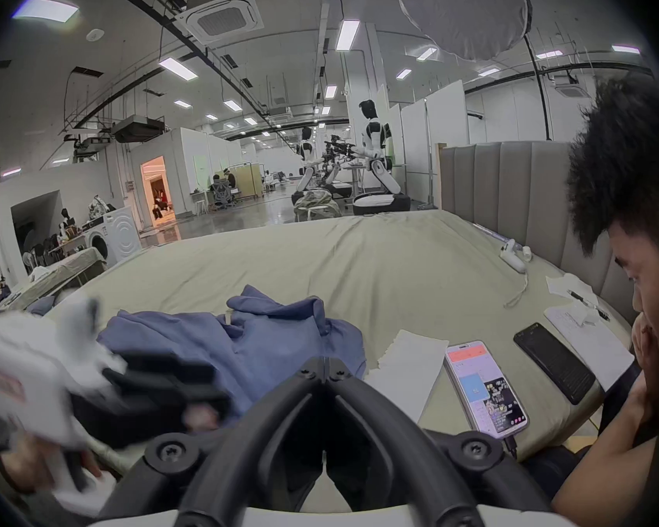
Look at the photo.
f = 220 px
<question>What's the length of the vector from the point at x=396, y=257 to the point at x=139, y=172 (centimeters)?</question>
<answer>approx. 897.2 cm</answer>
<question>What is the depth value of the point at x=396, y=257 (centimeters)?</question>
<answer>approx. 59.6 cm</answer>
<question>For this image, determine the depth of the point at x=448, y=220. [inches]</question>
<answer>approx. 36.0 in</answer>
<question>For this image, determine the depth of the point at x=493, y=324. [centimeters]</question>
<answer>approx. 30.3 cm</answer>
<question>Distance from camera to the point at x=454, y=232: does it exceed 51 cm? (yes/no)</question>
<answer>yes</answer>
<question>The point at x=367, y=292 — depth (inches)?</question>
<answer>approx. 17.5 in</answer>
